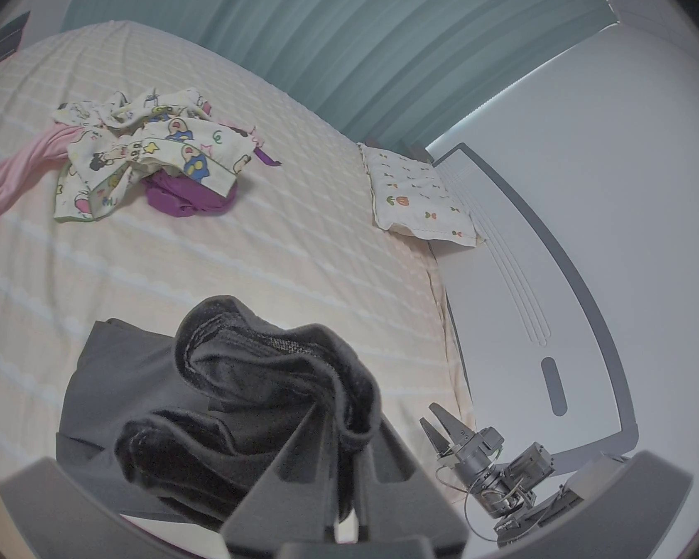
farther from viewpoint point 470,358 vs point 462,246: point 462,246
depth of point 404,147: 135.5 centimetres
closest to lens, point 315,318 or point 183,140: point 183,140
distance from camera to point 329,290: 41.2 centimetres
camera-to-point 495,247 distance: 69.3 centimetres
